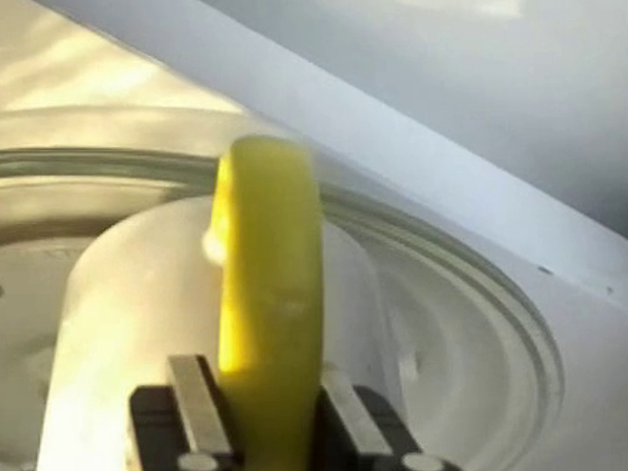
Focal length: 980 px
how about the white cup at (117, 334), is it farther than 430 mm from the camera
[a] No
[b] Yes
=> a
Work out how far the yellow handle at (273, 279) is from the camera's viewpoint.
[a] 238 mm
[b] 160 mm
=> b
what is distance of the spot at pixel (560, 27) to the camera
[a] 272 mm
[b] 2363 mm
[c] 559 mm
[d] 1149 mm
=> a
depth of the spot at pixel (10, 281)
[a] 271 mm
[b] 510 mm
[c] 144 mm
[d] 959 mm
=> a
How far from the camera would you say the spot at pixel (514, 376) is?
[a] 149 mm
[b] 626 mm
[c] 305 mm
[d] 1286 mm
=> c
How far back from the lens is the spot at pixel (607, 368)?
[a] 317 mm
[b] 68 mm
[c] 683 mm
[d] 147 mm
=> a
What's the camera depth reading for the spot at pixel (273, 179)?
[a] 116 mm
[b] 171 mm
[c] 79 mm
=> b
